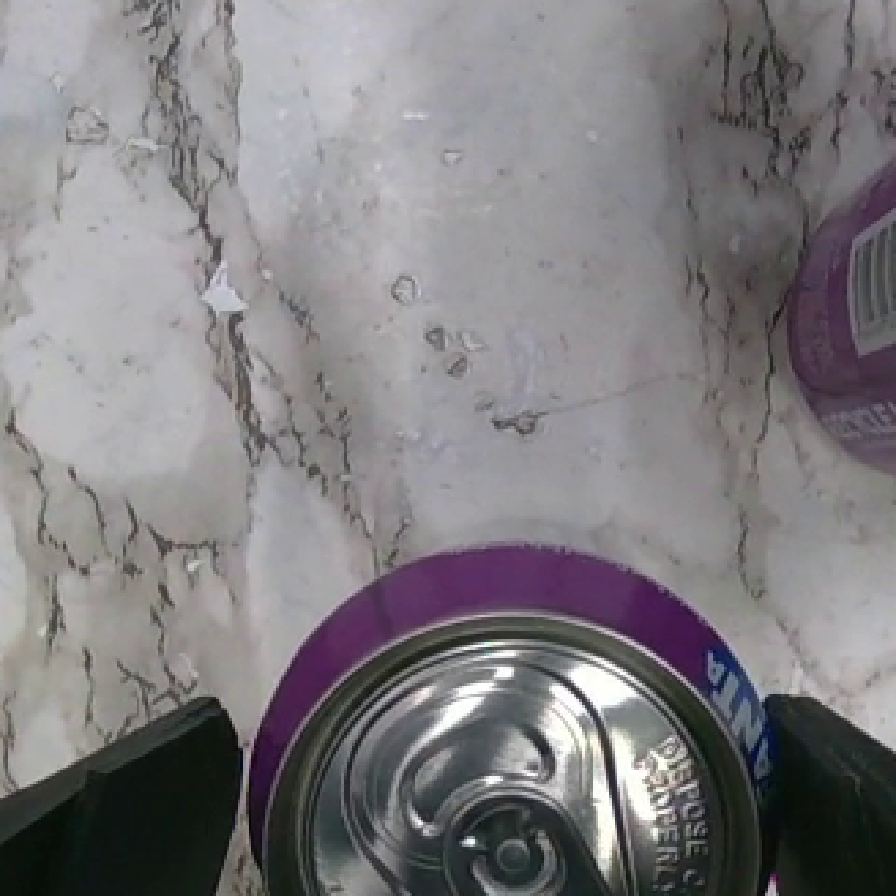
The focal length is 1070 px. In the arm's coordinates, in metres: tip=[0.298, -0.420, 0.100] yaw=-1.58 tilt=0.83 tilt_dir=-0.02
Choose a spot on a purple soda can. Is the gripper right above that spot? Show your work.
Purple soda can: pixel (512, 766)
Spot straight below the gripper: (496, 721)
Offset right in the image ≈ 0.003 m
Offset up in the image ≈ 0.001 m
Image right, in the arm's axes = (cos(yaw), sin(yaw)) = (cos(-1.58), sin(-1.58)) = (-0.009, -1.000)
Image up, in the arm's axes = (-sin(yaw), cos(yaw)) = (1.000, -0.009)
Move = offset right × image right + offset up × image up = 0.003 × (-0.009, -1.000) + 0.001 × (1.000, -0.009) = (0.001, -0.003) m
Goal = tip + move = (0.298, -0.420) + (0.001, -0.003) = (0.299, -0.423) m
Length of the move = √(0.001² + (-0.003)²) = 0.003 m
Lined up (within 0.02 m)? 0.003 < 0.02, so yes
